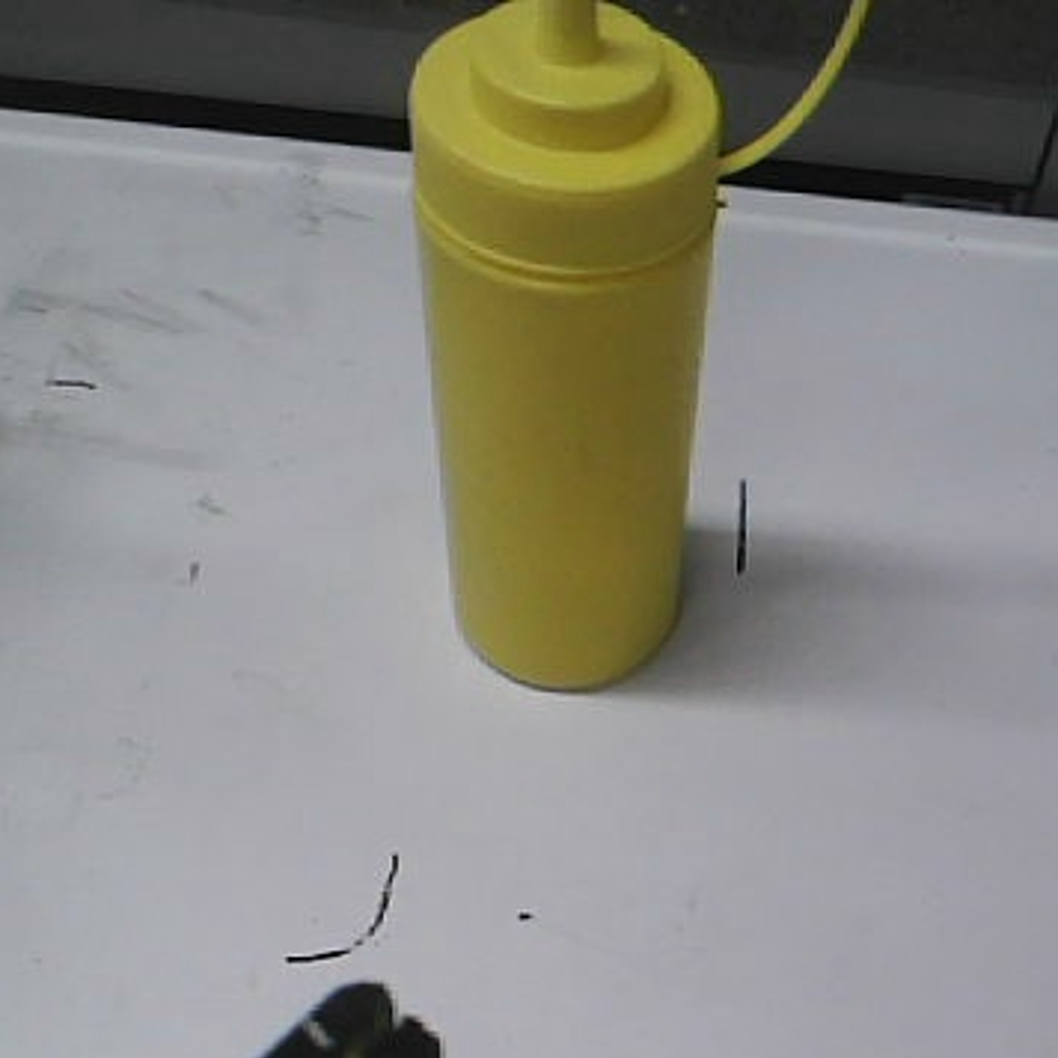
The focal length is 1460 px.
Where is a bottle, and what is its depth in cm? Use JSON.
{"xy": [566, 126], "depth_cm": 27.0}
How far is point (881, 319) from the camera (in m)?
0.509
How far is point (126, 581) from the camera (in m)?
0.409
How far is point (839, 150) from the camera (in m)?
0.538
